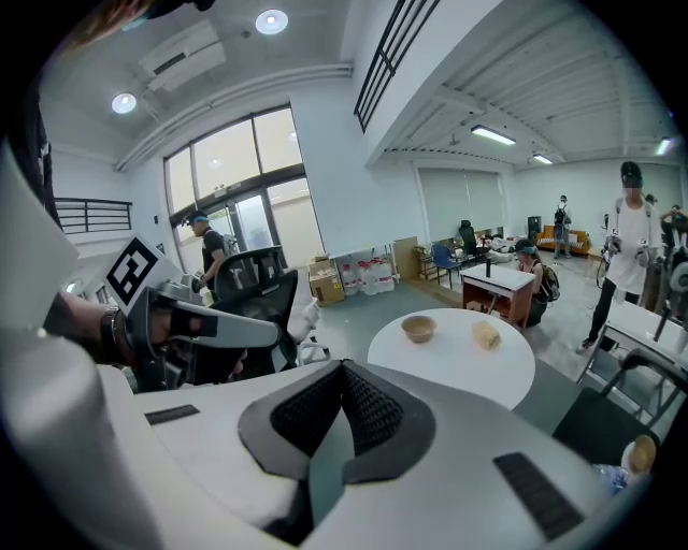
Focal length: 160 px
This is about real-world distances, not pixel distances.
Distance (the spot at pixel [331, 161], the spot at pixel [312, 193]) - 2.5 feet
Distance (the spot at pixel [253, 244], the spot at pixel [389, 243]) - 9.1 feet
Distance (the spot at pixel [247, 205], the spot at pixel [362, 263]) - 8.8 feet
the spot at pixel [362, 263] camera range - 9.0 feet
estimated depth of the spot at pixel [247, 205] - 9.6 feet
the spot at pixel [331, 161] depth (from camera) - 9.1 feet
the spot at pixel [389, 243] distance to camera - 9.6 feet
